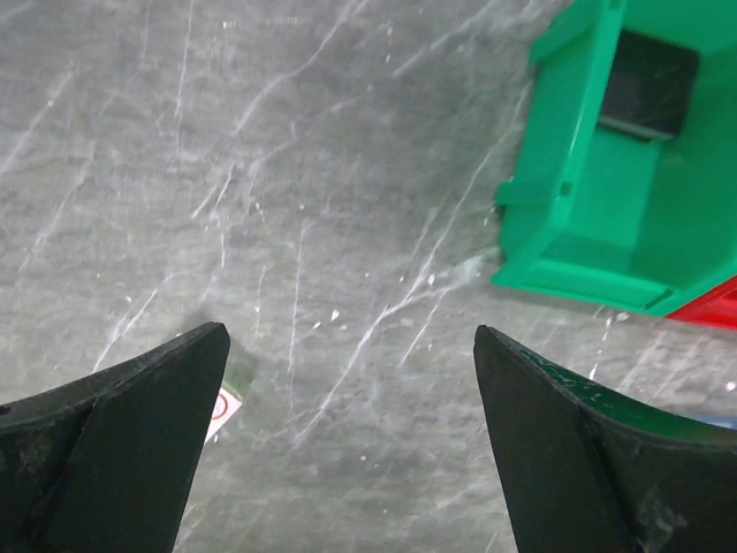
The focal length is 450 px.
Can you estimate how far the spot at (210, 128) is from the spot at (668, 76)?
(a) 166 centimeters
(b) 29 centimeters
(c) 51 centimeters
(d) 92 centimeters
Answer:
b
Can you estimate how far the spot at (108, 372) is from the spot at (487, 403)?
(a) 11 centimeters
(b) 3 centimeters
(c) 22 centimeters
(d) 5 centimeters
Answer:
a
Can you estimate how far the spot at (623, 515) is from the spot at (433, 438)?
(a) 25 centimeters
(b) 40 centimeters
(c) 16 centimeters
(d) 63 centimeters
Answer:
a
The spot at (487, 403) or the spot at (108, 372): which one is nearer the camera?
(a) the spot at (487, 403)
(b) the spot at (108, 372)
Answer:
b
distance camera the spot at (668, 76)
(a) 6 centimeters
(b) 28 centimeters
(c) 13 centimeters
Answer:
b
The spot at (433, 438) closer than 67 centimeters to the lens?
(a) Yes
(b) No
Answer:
a
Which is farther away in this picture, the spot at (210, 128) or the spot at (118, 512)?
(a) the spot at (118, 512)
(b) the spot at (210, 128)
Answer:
b
